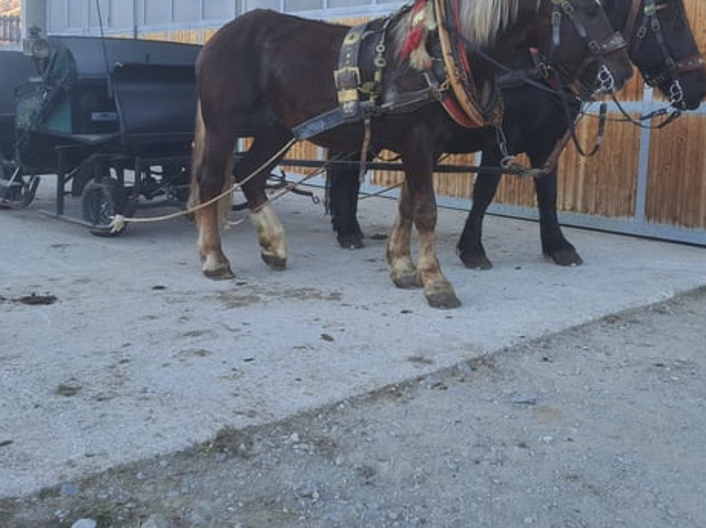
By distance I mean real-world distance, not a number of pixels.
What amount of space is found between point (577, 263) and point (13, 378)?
12.6 feet

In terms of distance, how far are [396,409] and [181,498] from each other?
0.94 metres

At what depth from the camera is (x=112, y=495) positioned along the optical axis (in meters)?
2.38

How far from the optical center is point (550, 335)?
3.91 meters

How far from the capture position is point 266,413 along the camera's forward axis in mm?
2914

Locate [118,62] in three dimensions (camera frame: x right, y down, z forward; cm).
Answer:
(-198, -173, 662)

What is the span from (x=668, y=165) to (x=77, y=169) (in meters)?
5.11

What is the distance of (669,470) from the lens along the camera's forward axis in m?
2.56

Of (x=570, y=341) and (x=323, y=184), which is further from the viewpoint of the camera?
(x=323, y=184)

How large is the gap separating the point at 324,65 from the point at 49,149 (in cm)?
354

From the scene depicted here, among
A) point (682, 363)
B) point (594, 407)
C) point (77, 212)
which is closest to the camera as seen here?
point (594, 407)

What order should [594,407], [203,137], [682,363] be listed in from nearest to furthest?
[594,407] < [682,363] < [203,137]

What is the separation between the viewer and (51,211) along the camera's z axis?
7.90 metres

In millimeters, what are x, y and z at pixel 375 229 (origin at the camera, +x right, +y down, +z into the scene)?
(218, -331, 7192)

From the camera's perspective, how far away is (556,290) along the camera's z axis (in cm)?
478

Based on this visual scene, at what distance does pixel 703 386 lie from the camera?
332cm

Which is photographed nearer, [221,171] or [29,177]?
[221,171]

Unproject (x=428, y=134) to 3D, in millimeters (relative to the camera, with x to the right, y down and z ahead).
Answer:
(446, -761, 4389)

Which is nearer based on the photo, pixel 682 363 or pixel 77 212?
pixel 682 363

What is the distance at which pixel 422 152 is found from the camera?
4403 mm

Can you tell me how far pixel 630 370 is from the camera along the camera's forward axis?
3.48 meters

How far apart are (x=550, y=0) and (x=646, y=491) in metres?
2.75

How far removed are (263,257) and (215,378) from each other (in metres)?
2.25
